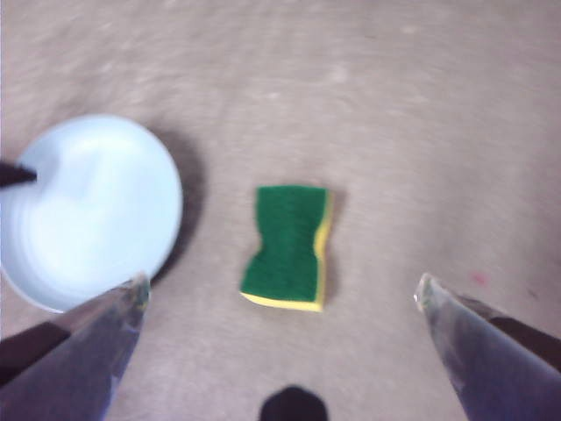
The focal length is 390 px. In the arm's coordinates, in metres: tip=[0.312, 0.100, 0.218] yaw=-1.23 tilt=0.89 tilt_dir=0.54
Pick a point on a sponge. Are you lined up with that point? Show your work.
Sponge: at (285, 274)
Where the gripper would land if lowered straight down: (346, 364)
Error right in the picture ≈ -0.042 m
Error up in the picture ≈ 0.064 m
Picture right, in the arm's axes = (cos(yaw), sin(yaw)) = (cos(-1.23), sin(-1.23)) = (0.334, -0.942)
Picture up, in the arm's axes = (-sin(yaw), cos(yaw)) = (0.942, 0.334)
Move = error right × picture right + error up × picture up = -0.042 × (0.334, -0.942) + 0.064 × (0.942, 0.334) = (0.046, 0.061) m
New position = tip + move = (0.312, 0.100) + (0.046, 0.061) = (0.358, 0.161) m
Length of the move = √(0.046² + 0.061²) = 0.076 m
Lined up (within 0.02 m)? 0.076 ≥ 0.02, so no
